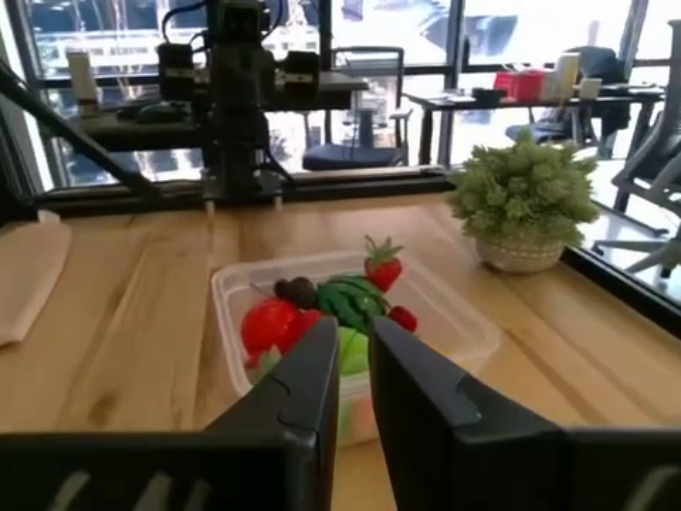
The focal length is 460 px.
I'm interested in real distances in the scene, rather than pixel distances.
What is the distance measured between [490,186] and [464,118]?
9.241 feet

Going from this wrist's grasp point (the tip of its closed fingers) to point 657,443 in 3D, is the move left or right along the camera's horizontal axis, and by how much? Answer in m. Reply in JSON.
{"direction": "right", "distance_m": 0.021}

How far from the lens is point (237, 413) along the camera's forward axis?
0.204 feet

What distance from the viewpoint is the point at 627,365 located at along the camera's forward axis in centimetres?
39.9

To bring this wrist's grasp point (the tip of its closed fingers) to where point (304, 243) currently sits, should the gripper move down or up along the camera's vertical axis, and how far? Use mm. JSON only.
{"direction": "up", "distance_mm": 36}

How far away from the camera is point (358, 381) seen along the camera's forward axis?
11.69 inches

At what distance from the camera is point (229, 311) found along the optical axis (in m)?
0.390

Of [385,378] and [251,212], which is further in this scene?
[251,212]

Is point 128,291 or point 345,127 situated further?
point 345,127

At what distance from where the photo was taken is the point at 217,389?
0.363 meters

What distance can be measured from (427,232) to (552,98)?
2.210 metres

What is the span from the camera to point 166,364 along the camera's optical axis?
0.392m

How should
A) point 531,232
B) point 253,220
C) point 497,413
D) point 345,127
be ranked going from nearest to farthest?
point 497,413
point 531,232
point 253,220
point 345,127

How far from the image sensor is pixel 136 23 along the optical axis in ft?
8.295

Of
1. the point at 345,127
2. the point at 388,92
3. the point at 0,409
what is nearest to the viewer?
the point at 0,409

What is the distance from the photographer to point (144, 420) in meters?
0.329

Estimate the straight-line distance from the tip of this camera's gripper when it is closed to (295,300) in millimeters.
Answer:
279

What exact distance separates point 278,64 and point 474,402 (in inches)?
22.67

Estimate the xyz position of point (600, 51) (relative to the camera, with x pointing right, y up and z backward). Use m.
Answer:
(1.783, 1.400, -3.262)

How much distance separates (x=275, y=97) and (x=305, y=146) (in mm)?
2273

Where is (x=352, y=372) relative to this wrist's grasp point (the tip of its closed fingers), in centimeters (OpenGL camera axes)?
(0.5, -6.4, -21.6)

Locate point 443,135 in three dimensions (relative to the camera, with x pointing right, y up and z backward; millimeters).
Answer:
(674, 793, -3088)

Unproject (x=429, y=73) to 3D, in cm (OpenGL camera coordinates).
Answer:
(67.4, 140.0, -357.2)

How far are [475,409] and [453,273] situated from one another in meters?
0.511

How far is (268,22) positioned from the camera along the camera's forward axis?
1.829 feet

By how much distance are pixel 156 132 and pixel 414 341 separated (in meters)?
1.123

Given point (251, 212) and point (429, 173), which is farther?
point (429, 173)
